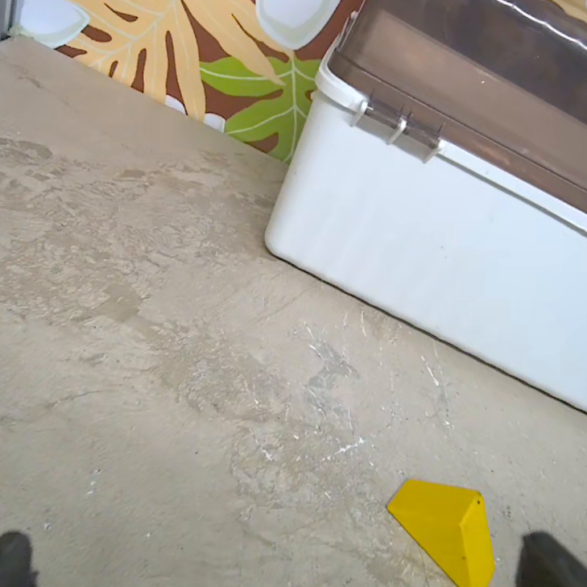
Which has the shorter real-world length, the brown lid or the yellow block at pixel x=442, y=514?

yellow block

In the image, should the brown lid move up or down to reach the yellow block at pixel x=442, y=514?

down

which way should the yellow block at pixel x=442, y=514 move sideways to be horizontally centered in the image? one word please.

left

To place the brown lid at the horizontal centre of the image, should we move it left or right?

left

